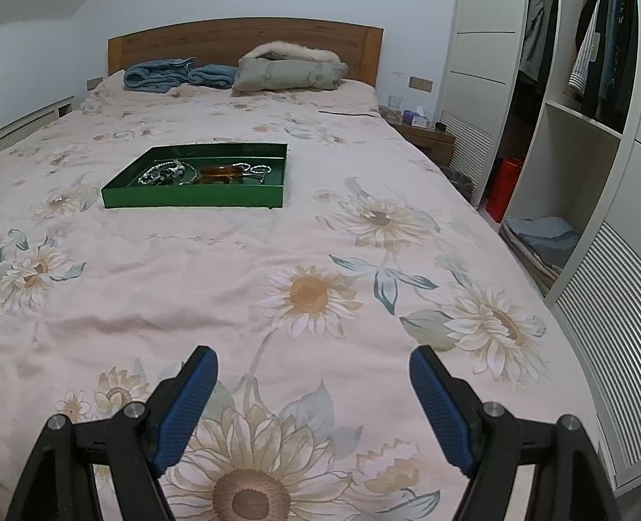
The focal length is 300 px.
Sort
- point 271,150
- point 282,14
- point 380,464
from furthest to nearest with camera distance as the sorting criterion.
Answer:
1. point 282,14
2. point 271,150
3. point 380,464

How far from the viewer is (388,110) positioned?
169.3cm

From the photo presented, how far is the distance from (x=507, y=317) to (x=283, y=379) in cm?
24.8

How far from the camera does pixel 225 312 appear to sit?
0.26 metres

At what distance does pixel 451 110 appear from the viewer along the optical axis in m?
1.64

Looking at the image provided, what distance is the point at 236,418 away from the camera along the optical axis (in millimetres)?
187

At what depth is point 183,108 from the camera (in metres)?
1.05

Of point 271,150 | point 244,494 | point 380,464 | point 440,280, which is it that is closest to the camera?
point 244,494

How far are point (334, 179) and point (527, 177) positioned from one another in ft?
3.77

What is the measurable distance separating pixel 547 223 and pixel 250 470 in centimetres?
163.7

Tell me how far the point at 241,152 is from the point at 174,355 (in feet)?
1.53

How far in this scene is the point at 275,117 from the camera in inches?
36.11

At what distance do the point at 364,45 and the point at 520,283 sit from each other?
179.1 centimetres

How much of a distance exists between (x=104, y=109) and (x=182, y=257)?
1.53 metres

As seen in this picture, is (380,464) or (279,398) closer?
(380,464)

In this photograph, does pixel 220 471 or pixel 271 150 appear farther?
pixel 271 150

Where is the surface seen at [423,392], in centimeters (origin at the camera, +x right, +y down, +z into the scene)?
(3.8, 4.8, 9.8)

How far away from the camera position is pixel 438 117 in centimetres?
180.0

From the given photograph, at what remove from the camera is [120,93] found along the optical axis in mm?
1221

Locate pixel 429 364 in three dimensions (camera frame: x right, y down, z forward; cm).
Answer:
(3.9, 3.7, 9.8)

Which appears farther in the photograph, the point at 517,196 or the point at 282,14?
the point at 282,14

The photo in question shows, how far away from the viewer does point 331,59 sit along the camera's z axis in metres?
1.31

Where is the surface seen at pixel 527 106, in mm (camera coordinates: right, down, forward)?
(1040, -772, 1078)
